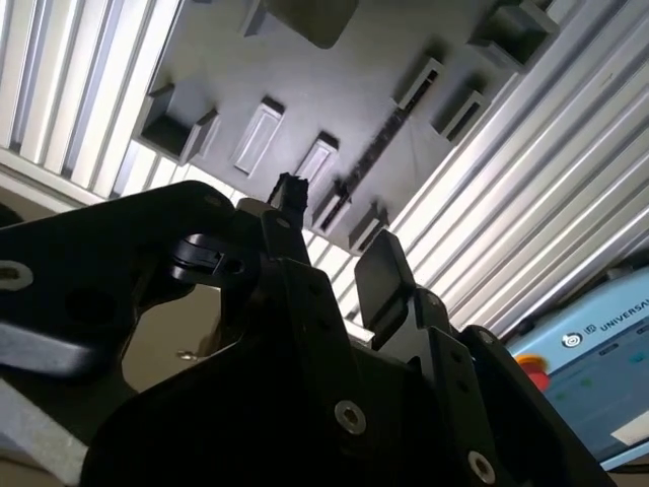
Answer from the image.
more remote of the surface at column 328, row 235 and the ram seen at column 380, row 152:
the surface at column 328, row 235
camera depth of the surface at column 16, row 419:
5.7 cm
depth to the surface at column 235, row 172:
31.0 cm
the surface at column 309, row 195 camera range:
31.7 cm
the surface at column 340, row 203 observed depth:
30.1 cm
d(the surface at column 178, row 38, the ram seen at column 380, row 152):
15.6 cm
